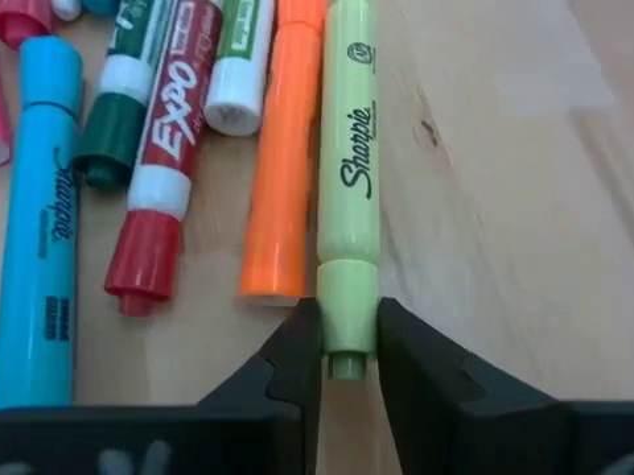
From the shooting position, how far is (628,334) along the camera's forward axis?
13.2cm

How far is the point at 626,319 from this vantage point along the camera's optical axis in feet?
0.439

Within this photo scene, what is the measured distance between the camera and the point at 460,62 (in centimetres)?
16.3

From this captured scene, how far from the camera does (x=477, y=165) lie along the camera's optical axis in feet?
0.488

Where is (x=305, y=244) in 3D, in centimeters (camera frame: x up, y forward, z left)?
(-0.2, 12.7, 0.3)

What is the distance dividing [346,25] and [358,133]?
4.0 cm

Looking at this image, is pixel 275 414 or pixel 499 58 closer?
pixel 275 414

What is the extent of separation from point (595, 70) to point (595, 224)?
0.214ft

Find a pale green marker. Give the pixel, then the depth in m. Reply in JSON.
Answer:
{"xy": [348, 186], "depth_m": 0.113}

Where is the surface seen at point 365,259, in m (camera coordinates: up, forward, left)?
(-0.005, 0.108, -0.012)

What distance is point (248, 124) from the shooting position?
13.7cm

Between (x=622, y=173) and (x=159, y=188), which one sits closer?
(x=159, y=188)

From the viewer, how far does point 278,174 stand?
0.398 feet

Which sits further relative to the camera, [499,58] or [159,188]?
[499,58]

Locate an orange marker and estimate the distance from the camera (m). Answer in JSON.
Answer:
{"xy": [288, 147], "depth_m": 0.124}

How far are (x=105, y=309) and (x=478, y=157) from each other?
0.429ft

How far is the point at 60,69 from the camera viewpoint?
0.132 m

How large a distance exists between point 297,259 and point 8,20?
12.5 centimetres

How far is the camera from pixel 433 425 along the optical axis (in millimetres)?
68
